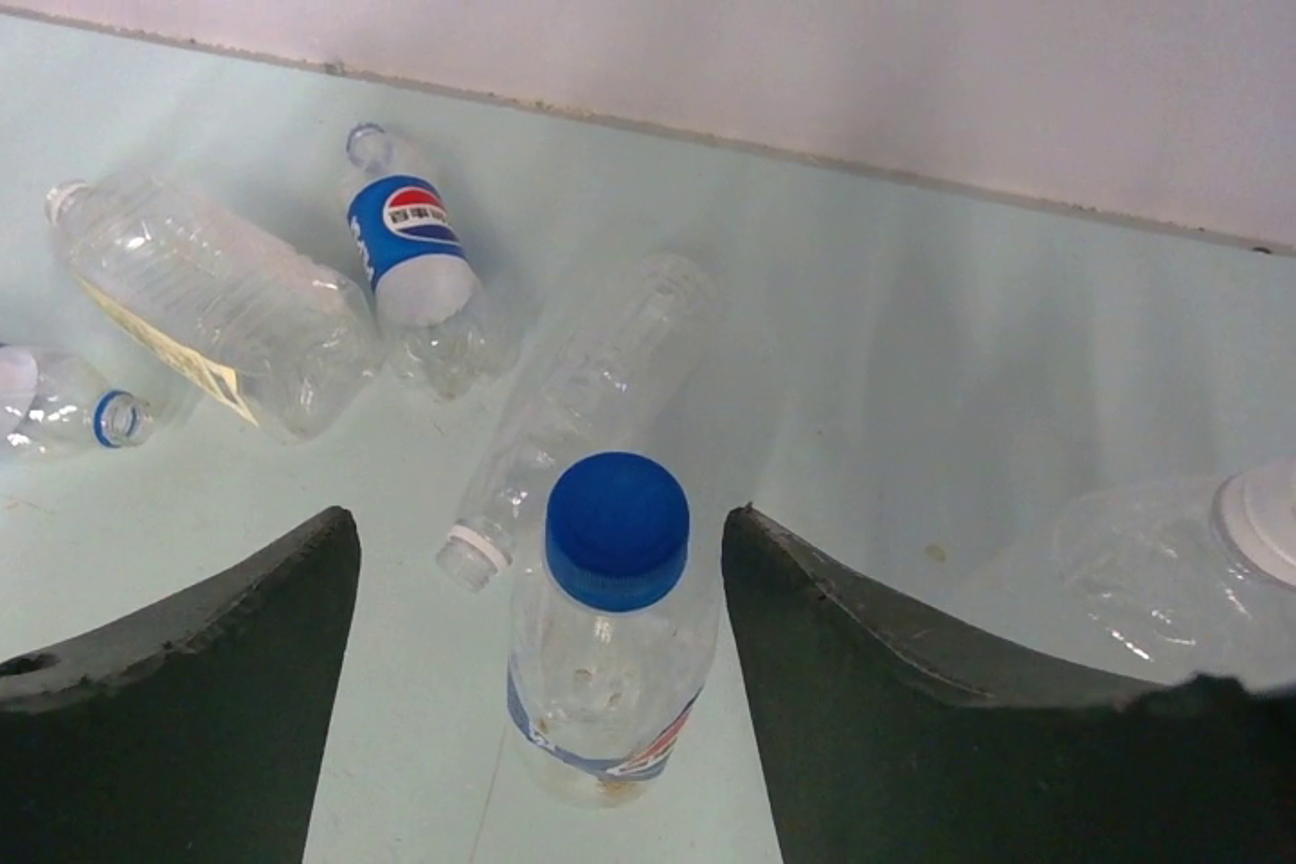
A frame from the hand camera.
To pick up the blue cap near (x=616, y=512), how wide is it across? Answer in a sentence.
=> The estimated width of the blue cap near (x=616, y=512) is 28 millimetres.
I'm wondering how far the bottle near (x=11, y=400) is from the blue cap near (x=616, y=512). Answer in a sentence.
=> The distance from the blue cap near (x=616, y=512) to the bottle near (x=11, y=400) is 386 millimetres.
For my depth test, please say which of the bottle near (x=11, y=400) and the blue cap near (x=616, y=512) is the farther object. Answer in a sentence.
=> Given the bottle near (x=11, y=400) and the blue cap near (x=616, y=512), the farther one from the lens is the bottle.
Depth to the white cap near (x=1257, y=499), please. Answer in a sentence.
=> In camera coordinates, the white cap near (x=1257, y=499) has a depth of 188 millimetres.
